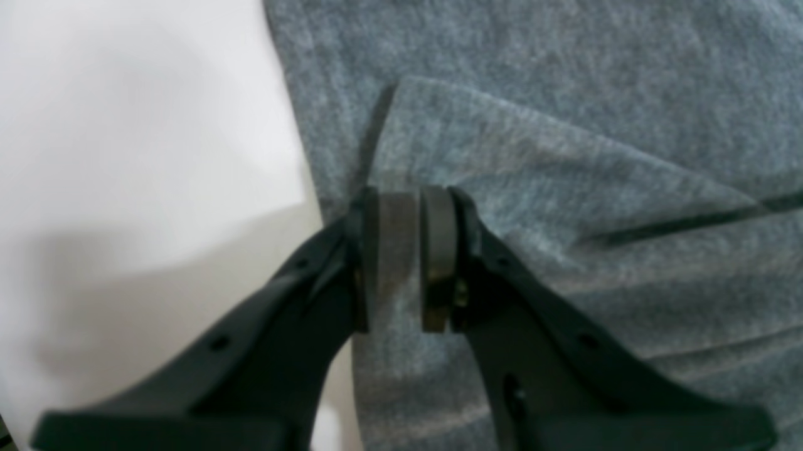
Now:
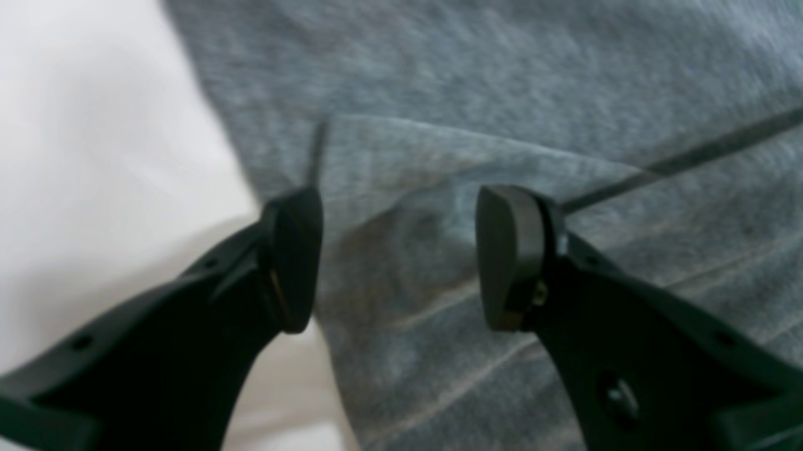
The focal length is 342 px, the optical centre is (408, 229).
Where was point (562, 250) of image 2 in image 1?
on the gripper
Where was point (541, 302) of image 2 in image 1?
on the gripper
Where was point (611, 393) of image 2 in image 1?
on the gripper
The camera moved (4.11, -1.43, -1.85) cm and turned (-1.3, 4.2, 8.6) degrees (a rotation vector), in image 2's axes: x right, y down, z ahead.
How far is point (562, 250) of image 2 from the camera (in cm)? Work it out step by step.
Match in image 1: it moves with the camera, so can't triangulate
Depth ≈ 7.7 cm
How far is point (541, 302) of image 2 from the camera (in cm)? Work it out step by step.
Match in image 1: it moves with the camera, so can't triangulate
Depth ≈ 8.2 cm
